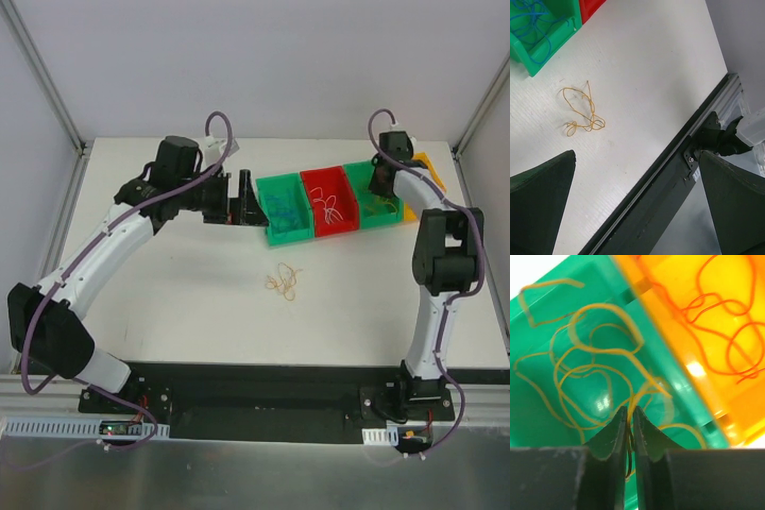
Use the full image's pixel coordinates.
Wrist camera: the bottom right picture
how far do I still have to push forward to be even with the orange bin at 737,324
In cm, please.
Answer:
Roughly 7.5 centimetres.
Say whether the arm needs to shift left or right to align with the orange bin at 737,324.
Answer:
Hmm, right.
